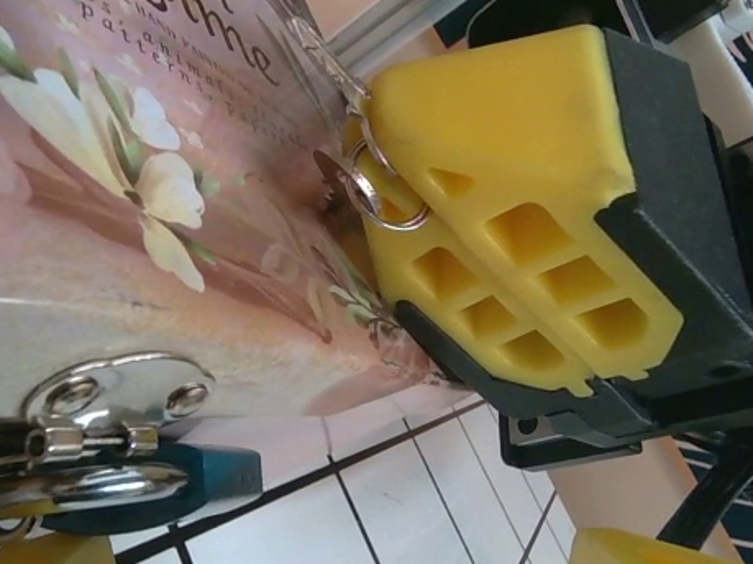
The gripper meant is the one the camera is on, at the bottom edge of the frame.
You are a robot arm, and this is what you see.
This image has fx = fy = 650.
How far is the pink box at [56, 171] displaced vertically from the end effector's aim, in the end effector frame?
up 6 cm

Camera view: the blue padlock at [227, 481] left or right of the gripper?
left

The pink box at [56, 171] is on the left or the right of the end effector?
left

